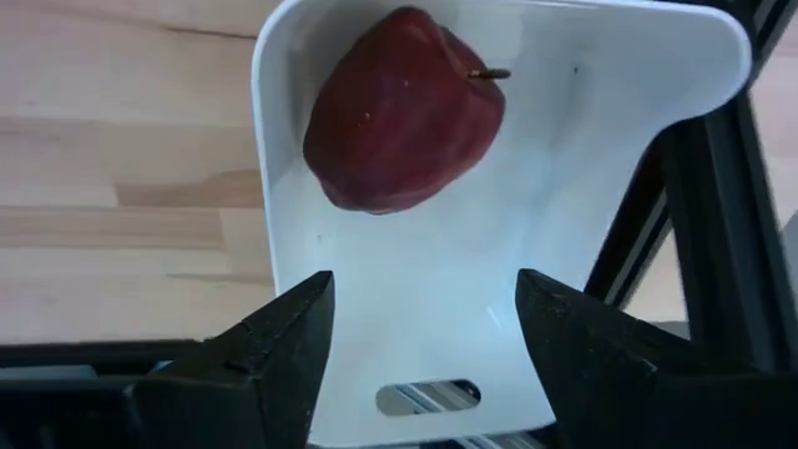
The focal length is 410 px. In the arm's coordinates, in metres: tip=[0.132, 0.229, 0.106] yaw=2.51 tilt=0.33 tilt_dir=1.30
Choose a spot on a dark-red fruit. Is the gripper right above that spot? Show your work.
Dark-red fruit: pixel (402, 111)
Spot straight below the gripper: (393, 121)
Offset right in the image ≈ -0.003 m
Offset up in the image ≈ 0.029 m
Image right, in the arm's axes = (cos(yaw), sin(yaw)) = (cos(2.51), sin(2.51)) = (-0.807, 0.590)
Image up, in the arm's axes = (-sin(yaw), cos(yaw)) = (-0.590, -0.807)
Move = offset right × image right + offset up × image up = -0.003 × (-0.807, 0.590) + 0.029 × (-0.590, -0.807) = (-0.015, -0.025) m
New position = tip + move = (0.132, 0.229) + (-0.015, -0.025) = (0.117, 0.204) m
Length of the move = √((-0.015)² + (-0.025)²) = 0.029 m
Lined up (within 0.02 m)? 0.029 ≥ 0.02, so no
